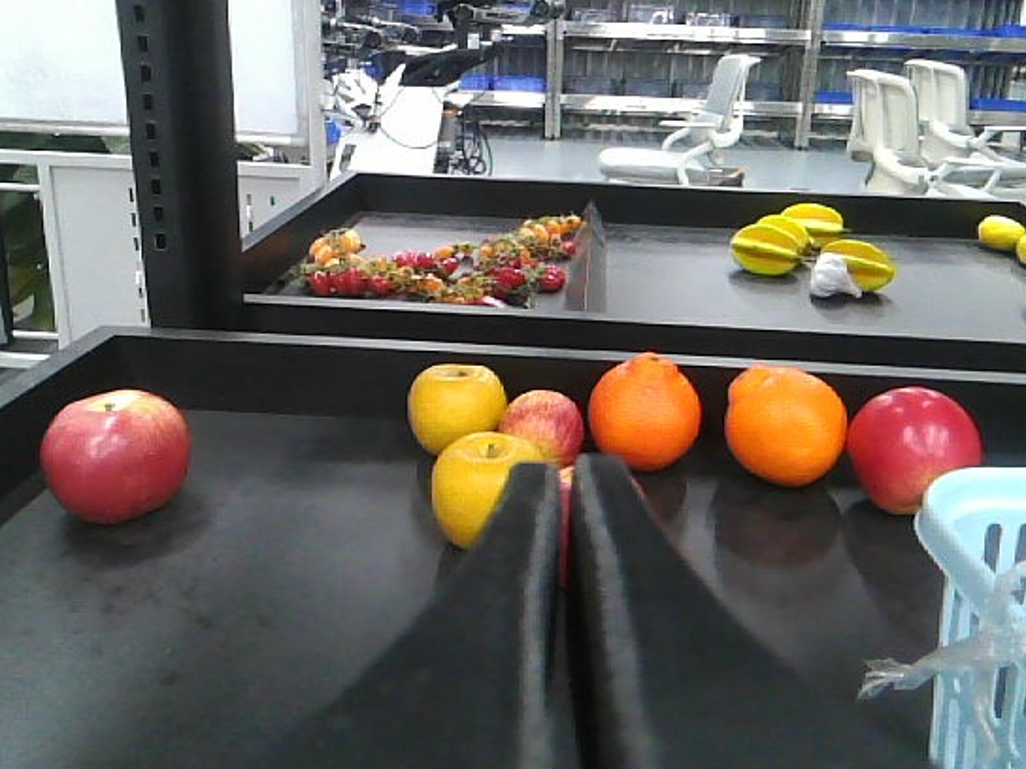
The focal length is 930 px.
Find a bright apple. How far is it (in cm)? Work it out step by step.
Location: (115, 445)
Opposite edges: (97, 394), (137, 516)
Apparent size = √((137 − 97)² + (516 − 394)²) = 128 px
Physical size ≈ 8.7 cm
Depth = focal length × physical size ÷ apparent size = 930 × 8.7 ÷ 128 = 63.2 cm
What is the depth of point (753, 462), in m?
0.717
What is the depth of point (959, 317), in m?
1.160
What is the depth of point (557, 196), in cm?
155.1
